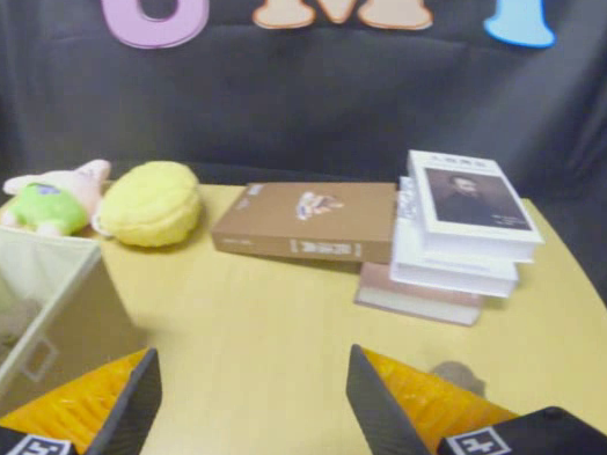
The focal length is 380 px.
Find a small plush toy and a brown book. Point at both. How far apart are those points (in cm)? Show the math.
Small plush toy: pixel (50, 206), depth ≈ 56.4 cm
Brown book: pixel (323, 221), depth ≈ 53.2 cm
Gap in the image plane ≈ 43.8 cm
Depth gap = 56.4 - 53.2 = 3.2 cm
Total distance = sqrt(gap in the image plane^2 + depth gap^2) = sqrt(43.8^2 + 3.2^2) = 43.9 cm
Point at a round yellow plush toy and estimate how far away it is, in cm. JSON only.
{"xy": [148, 212], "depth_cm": 53.7}
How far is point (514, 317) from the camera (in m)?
0.404
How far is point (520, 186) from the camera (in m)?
0.733
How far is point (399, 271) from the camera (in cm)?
44.9
